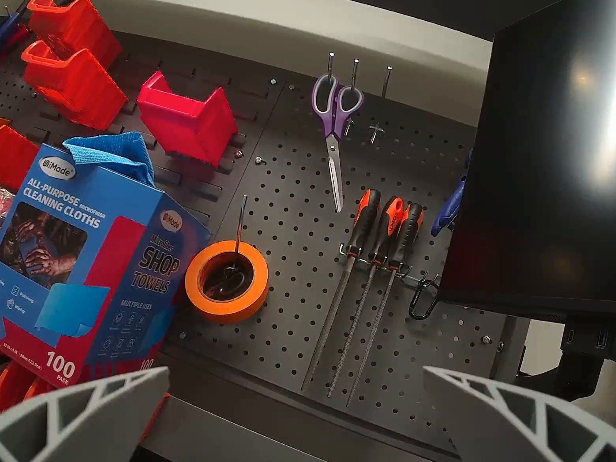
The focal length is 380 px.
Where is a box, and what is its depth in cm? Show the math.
Position in the image: (76, 293)
Endpoints: (40, 376), (129, 178)
Apparent size = √((129 − 40)² + (376 − 178)²) = 217 px
Physical size ≈ 23.4 cm
Depth = focal length × physical size ÷ apparent size = 380 × 23.4 ÷ 217 = 41.0 cm
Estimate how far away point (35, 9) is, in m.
0.53
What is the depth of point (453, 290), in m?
0.38
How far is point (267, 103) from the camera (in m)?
0.65
